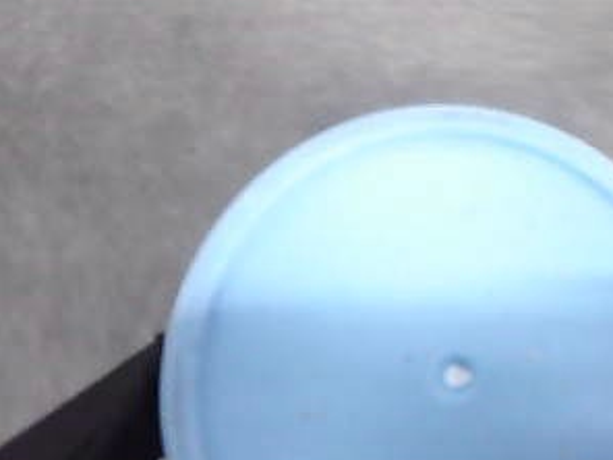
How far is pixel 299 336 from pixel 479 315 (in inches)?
0.71

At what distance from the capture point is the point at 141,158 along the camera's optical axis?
21.5cm

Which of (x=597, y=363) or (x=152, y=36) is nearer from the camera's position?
(x=597, y=363)

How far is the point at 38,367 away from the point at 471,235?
13.6cm

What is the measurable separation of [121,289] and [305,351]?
4.81 inches

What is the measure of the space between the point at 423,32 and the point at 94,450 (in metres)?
0.146

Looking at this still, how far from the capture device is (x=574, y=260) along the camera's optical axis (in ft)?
0.308

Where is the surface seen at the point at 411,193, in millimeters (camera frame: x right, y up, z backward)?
(11, 4, -95)

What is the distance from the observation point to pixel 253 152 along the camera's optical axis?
215mm

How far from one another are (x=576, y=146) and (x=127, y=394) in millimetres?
58

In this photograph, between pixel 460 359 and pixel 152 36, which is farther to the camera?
pixel 152 36

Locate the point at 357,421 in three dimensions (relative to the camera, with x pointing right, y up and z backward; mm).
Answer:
(5, -18, -93)

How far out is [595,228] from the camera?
0.094 m

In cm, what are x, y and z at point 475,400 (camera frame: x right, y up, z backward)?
(1.7, -1.7, -9.3)

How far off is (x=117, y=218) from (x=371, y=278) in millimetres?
127

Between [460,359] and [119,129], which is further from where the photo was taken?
[119,129]

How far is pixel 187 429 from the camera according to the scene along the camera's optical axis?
9.3cm

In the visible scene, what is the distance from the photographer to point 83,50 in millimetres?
219

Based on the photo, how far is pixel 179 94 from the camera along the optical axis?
0.218 meters

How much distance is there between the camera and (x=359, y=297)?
94mm

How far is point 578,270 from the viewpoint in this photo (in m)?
0.094
